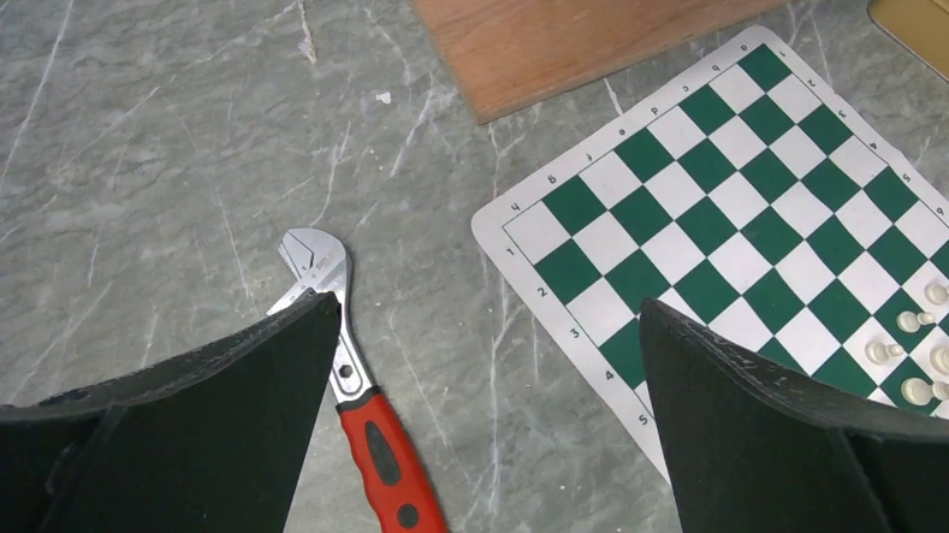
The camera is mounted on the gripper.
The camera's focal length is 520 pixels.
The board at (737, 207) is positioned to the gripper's right.
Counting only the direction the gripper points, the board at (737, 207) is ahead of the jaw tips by 0.203 metres.
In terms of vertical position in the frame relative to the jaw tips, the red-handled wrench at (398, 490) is further down.
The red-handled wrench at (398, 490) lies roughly 0.220 metres from the fingertips.
